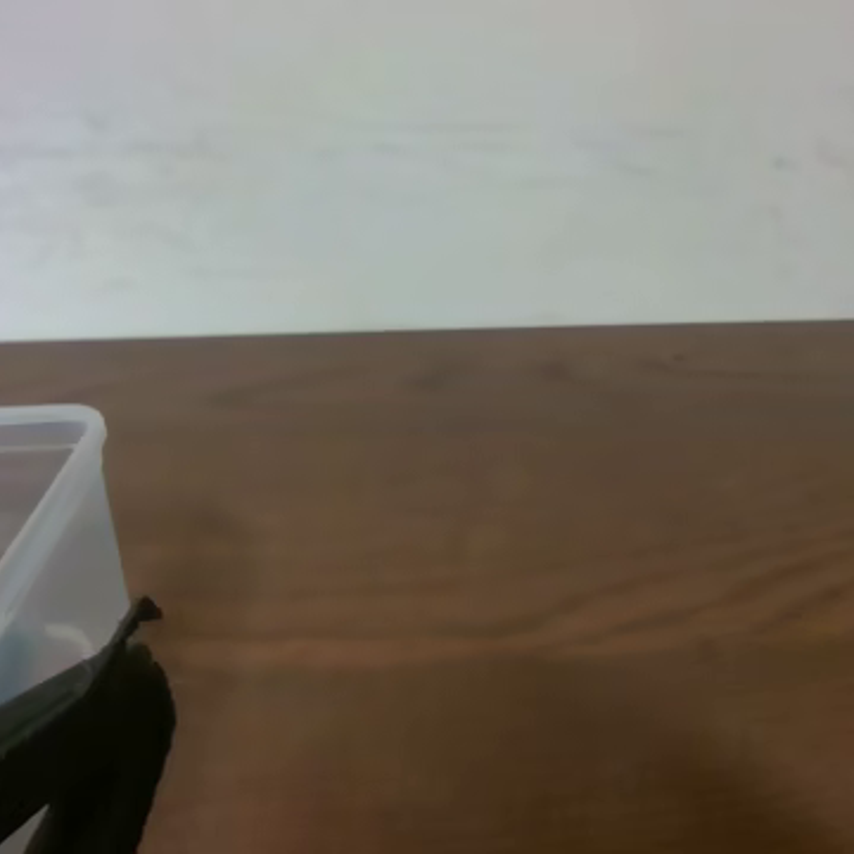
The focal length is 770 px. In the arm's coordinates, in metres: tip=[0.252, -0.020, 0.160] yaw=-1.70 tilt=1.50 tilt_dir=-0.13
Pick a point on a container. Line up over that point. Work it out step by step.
Container: pixel (39, 534)
Where the gripper would land: below the picture
Error right in the picture ≈ -0.154 m
Error up in the picture ≈ 0.124 m
Picture right, in the arm's axes = (cos(yaw), sin(yaw)) = (cos(-1.70), sin(-1.70)) = (-0.129, -0.992)
Picture up, in the arm's axes = (-sin(yaw), cos(yaw)) = (0.992, -0.129)
Move = error right · picture right + error up · picture up = -0.154 · (-0.129, -0.992) + 0.124 · (0.992, -0.129) = (0.143, 0.137) m
Target = tip + move = (0.252, -0.020) + (0.143, 0.137) = (0.395, 0.117) m
Length of the move = √(0.143² + 0.137²) = 0.198 m
Already lined up (within 0.02 m)? 0.198 ≥ 0.02, so no
